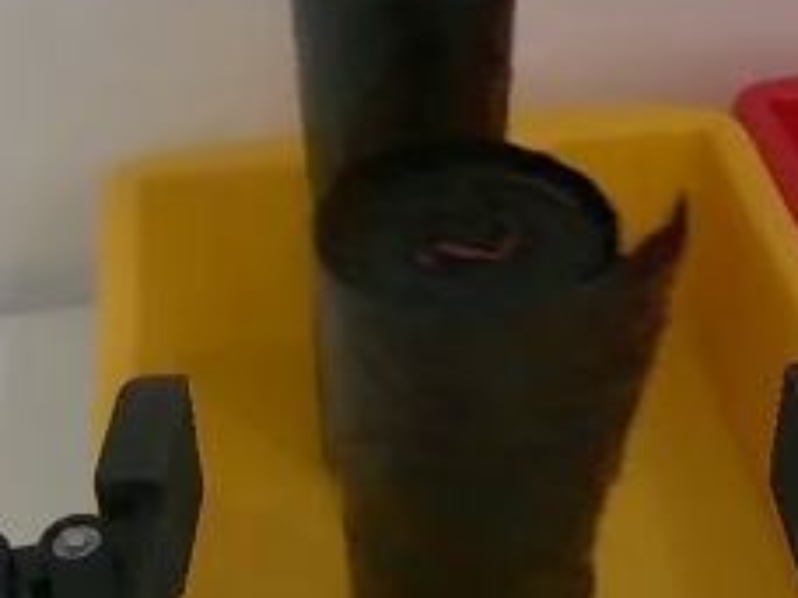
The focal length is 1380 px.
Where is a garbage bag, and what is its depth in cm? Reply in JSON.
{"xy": [484, 407], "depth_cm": 20.8}
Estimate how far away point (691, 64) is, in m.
0.447
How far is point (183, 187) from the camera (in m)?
0.382
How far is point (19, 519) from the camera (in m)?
0.376
